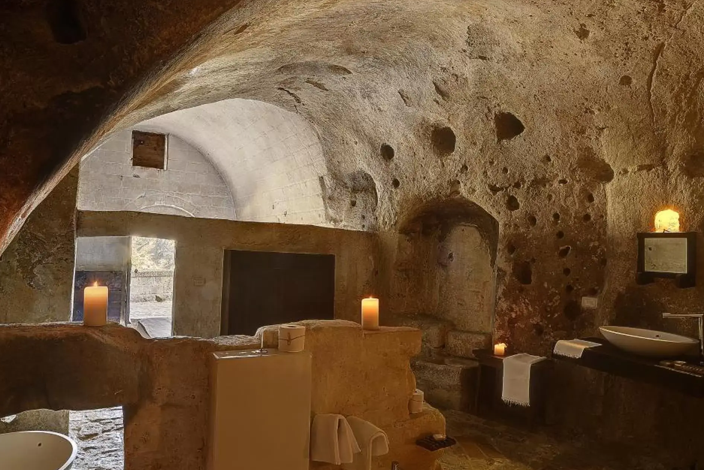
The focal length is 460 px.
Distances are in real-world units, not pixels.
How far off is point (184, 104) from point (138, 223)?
5.72 feet

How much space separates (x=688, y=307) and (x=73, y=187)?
21.1 ft

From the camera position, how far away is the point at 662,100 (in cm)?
484

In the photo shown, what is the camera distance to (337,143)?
7.95 meters

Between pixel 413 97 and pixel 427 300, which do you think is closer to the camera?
pixel 413 97

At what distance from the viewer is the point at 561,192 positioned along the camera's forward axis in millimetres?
5927

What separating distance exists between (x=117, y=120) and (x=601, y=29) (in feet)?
13.7

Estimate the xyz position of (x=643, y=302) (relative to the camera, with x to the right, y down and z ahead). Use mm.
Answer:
(3121, 750, 5307)

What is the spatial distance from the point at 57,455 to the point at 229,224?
10.6 ft

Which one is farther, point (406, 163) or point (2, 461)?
point (406, 163)

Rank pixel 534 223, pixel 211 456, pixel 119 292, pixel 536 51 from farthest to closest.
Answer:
1. pixel 119 292
2. pixel 534 223
3. pixel 536 51
4. pixel 211 456

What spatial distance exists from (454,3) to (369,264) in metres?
4.20

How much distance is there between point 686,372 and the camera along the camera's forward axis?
422 cm

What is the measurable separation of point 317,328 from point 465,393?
415 cm

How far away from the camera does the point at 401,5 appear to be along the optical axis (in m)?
4.30

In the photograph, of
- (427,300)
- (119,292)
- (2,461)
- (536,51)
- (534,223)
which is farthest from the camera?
(119,292)

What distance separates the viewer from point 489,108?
19.6 ft

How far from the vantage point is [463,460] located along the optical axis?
16.4ft

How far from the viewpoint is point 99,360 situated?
2.32 metres

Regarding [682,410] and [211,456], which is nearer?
[211,456]

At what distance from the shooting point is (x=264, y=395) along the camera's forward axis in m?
2.61

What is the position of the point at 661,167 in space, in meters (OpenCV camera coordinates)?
(3.13, -0.67, 5.12)

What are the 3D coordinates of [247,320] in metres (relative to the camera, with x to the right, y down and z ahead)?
(-1.54, 1.25, 6.53)
